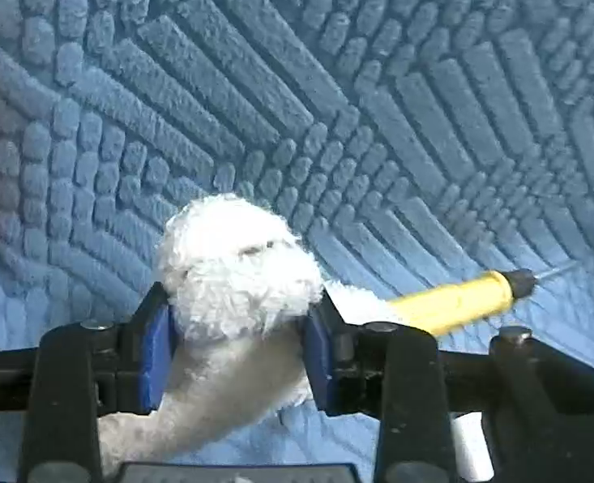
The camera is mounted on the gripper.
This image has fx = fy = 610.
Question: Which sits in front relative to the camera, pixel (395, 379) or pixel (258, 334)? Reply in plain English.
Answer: Pixel (395, 379) is closer.

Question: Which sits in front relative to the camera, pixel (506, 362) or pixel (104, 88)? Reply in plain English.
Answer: Pixel (506, 362) is closer.

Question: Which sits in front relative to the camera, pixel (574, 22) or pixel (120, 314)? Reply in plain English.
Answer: Pixel (574, 22) is closer.

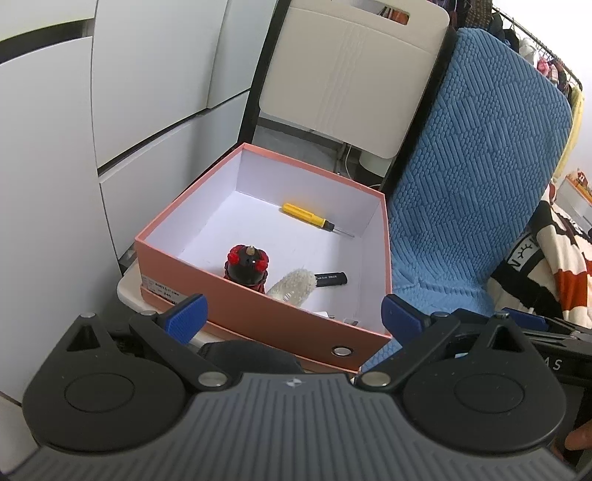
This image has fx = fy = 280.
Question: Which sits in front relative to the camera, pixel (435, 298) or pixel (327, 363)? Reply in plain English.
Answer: Pixel (327, 363) is closer.

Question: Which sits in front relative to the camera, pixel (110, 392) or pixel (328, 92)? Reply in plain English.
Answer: Pixel (110, 392) is closer.

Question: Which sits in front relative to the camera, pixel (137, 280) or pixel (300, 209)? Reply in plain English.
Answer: Pixel (137, 280) is closer.

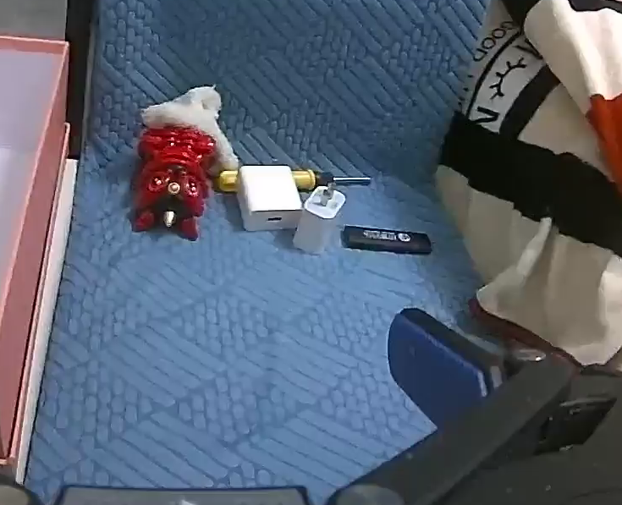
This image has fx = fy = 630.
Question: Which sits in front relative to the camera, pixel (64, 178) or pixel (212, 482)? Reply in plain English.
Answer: Pixel (212, 482) is closer.

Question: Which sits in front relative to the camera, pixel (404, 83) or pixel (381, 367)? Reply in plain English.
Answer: Pixel (381, 367) is closer.

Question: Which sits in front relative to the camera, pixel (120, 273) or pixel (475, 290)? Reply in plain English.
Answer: Pixel (120, 273) is closer.

